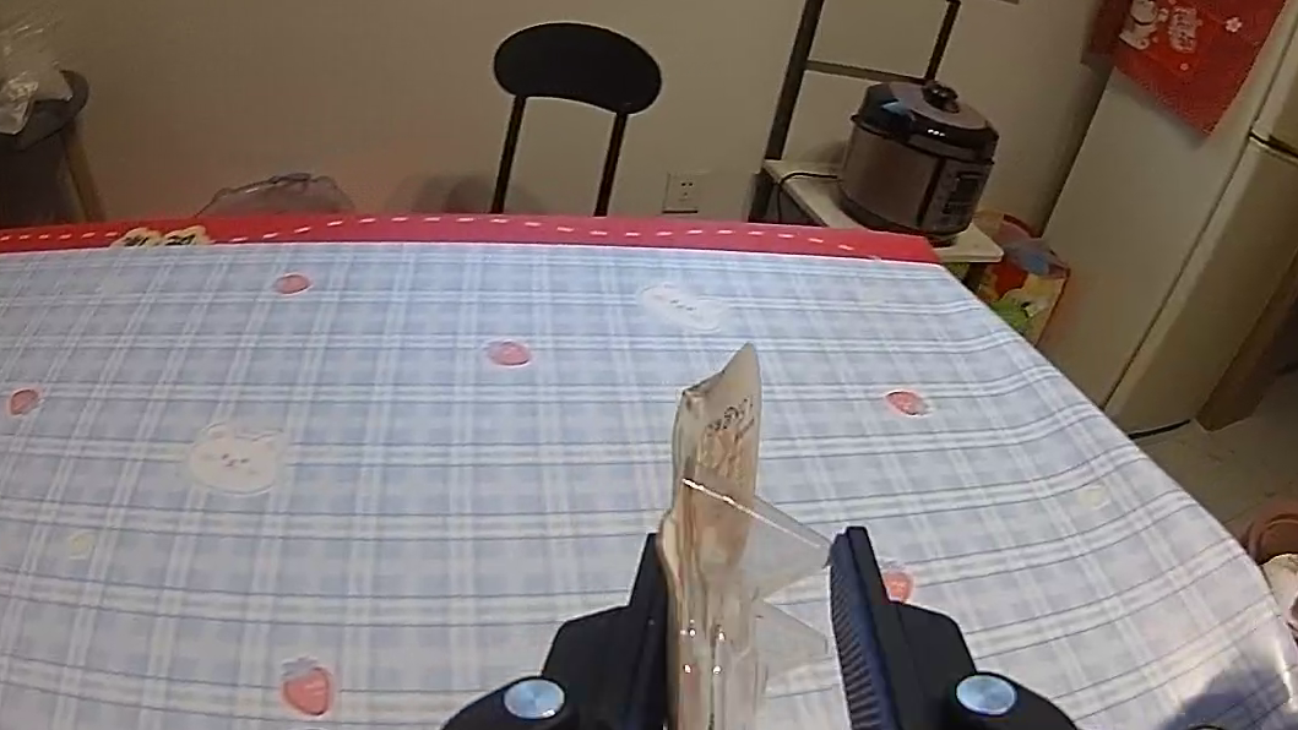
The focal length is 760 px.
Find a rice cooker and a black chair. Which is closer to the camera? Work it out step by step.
Rice cooker: pixel (921, 163), depth ≈ 129.5 cm
Black chair: pixel (576, 64), depth ≈ 98.3 cm
Comparison: 98.3 < 129.5
Closer: black chair
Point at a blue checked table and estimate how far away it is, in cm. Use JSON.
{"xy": [265, 445], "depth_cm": 37.5}
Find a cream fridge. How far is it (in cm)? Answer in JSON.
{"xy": [1233, 200], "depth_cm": 136.4}
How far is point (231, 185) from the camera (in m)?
1.115
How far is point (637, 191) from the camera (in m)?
1.538
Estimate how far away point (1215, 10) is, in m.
1.298
